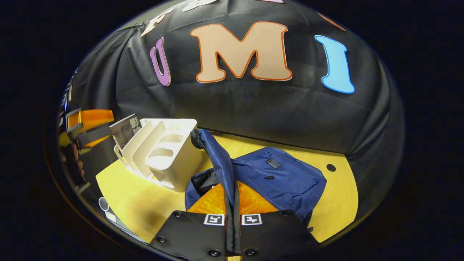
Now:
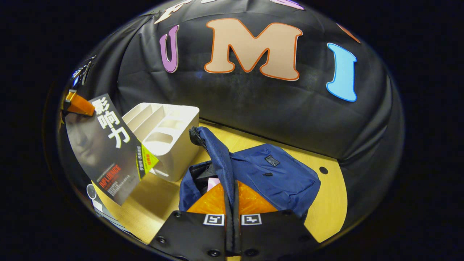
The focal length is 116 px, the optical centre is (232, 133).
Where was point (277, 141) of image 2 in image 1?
[279, 143]
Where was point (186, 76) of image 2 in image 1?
[181, 88]
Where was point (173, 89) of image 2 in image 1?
[171, 102]
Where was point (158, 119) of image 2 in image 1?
[159, 134]
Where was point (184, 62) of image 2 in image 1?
[176, 74]
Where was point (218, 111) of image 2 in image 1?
[218, 119]
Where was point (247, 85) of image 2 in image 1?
[241, 90]
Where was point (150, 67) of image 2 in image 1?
[146, 82]
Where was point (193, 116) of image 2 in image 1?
[191, 129]
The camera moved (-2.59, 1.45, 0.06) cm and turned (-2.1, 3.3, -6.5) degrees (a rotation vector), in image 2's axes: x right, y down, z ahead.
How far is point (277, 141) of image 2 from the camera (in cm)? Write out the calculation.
Same point in image 1: (279, 143)
Lens distortion: small
With the camera's turn undone = (279, 143) rotated by (2.1, -3.3, 6.5) degrees = (270, 143)
Shift in x = 270 - 277 = -7 px, too small to triangulate
Depth ≈ 56.0 cm
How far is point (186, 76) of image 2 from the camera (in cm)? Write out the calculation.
Same point in image 1: (181, 88)
Lens distortion: too large to triangulate
Depth ≈ 46.0 cm
